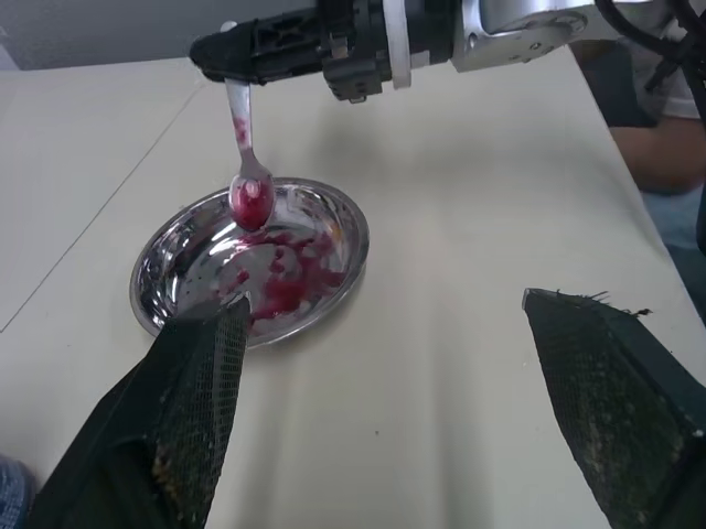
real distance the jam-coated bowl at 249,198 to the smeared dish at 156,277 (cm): 7.4
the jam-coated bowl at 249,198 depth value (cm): 24.6
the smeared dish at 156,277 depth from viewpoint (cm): 25.7
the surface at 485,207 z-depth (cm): 28.6
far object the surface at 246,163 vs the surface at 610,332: surface at 246,163
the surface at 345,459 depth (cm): 18.7
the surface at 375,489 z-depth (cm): 17.7
